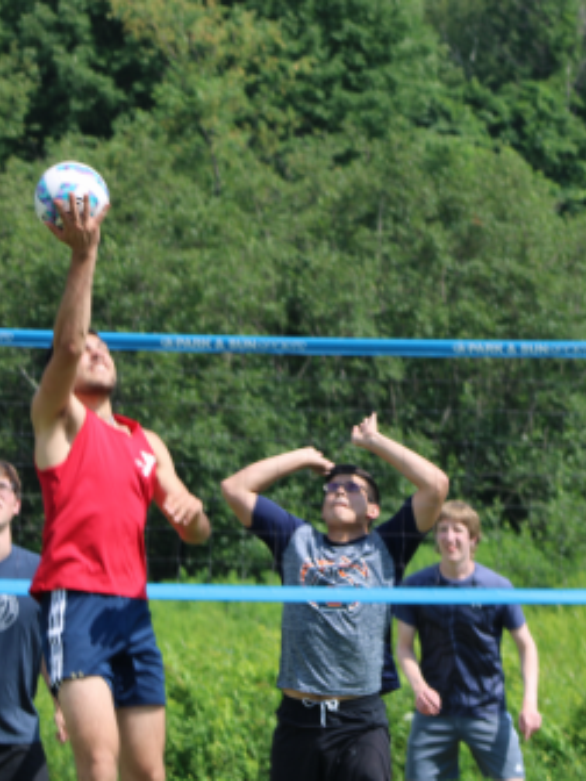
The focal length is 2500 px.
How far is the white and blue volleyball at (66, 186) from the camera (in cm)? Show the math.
Edges: (34, 192), (109, 192)
True size ≈ 23.8 cm
Apparent size = 109 − 34 = 75 px
Distance from the camera = focal length × true size ÷ apparent size = 2500 × 23.8 ÷ 75 = 793.3 cm
